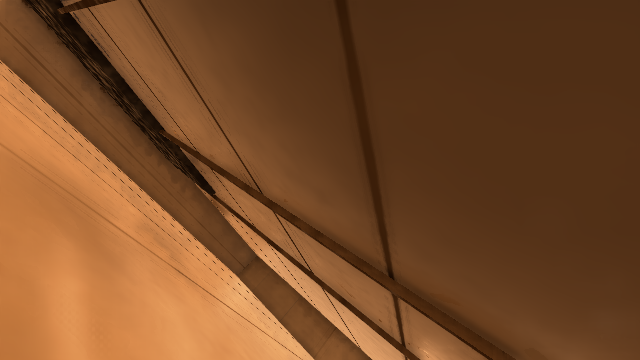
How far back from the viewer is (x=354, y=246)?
1.246 ft

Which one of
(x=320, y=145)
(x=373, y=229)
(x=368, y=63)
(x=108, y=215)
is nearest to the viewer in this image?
(x=368, y=63)

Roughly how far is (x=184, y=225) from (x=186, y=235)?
32.6cm

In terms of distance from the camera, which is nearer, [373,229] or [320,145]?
[320,145]

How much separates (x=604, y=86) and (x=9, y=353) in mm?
237

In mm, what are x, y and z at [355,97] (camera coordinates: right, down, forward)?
(23, -54, 177)

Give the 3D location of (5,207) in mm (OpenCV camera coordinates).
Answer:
(-215, 19, 184)

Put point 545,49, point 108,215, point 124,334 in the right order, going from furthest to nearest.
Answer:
point 108,215
point 124,334
point 545,49

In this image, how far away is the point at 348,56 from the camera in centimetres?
15.8

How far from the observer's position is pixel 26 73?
907 mm

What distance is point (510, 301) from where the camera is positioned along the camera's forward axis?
214 millimetres

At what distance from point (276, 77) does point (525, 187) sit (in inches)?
7.42

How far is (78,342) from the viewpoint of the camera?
13.7cm

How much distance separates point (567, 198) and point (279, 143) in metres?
0.254

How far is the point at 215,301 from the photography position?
520 millimetres

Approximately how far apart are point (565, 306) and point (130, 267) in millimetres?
381

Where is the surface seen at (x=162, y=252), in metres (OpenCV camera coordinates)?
(-0.286, 0.131, 0.488)

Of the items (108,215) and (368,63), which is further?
(108,215)

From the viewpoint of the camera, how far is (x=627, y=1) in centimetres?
7.6

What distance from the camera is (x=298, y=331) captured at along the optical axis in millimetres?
1580

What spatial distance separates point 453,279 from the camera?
0.252 metres

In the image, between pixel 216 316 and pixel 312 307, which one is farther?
pixel 312 307

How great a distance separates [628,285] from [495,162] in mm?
90
